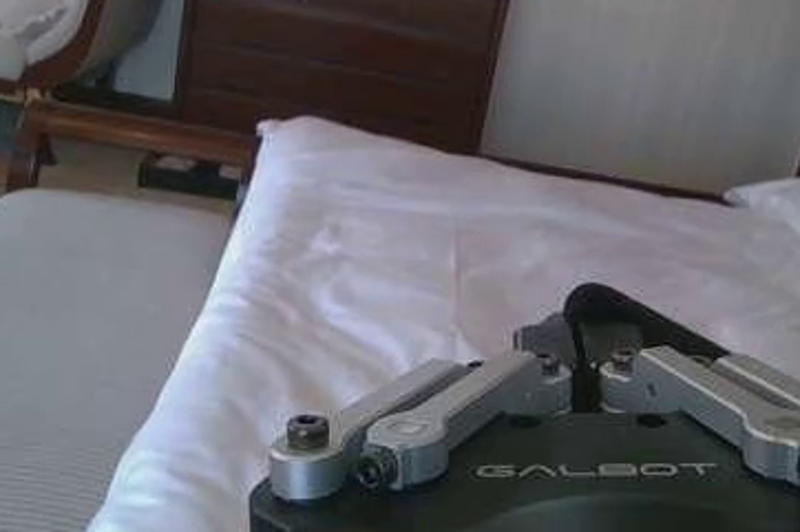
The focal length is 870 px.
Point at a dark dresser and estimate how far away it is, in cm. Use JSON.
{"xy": [345, 51], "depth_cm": 320.8}
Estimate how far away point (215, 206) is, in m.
2.924
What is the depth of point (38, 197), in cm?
162.4
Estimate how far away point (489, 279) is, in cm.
125.2
